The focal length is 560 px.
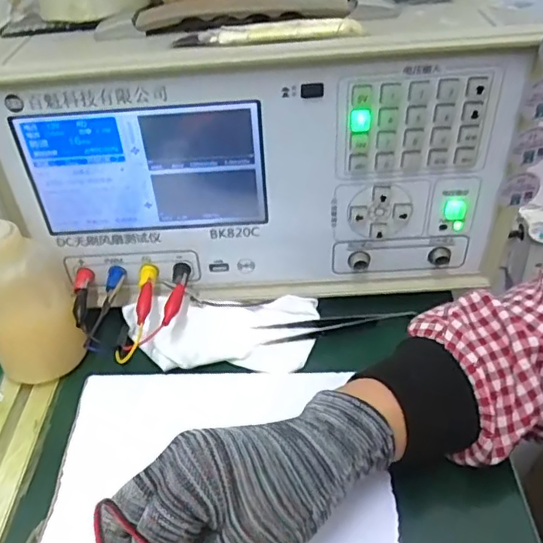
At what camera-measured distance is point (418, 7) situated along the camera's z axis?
0.375 meters

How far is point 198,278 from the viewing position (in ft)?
1.411

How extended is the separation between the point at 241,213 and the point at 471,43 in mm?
176

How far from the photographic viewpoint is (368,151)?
1.212 ft

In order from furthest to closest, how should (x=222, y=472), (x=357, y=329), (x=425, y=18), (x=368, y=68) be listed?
1. (x=357, y=329)
2. (x=425, y=18)
3. (x=368, y=68)
4. (x=222, y=472)

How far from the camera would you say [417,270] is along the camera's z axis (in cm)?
42.9

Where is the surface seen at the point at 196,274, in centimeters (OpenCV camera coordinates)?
(-5.8, 0.3, 43.0)

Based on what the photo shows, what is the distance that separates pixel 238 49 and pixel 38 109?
0.129 m

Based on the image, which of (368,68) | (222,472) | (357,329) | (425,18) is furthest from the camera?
(357,329)

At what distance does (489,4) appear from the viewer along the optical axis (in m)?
0.374

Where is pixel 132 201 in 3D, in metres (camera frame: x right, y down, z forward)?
(-0.097, -0.049, 0.390)

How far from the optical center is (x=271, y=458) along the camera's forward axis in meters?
0.256

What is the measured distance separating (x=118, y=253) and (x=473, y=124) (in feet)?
0.847

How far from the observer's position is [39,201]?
15.20 inches

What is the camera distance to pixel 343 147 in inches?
14.37

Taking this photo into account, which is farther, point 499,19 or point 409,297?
point 409,297

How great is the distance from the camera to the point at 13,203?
1.264ft

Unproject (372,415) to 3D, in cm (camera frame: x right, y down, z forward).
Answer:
(5.1, 7.3, 28.3)

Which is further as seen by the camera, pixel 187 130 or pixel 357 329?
pixel 357 329

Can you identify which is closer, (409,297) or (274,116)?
(274,116)

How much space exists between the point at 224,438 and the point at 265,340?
153 mm

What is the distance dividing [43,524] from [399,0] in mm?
389

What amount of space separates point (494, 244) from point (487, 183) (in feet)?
0.169
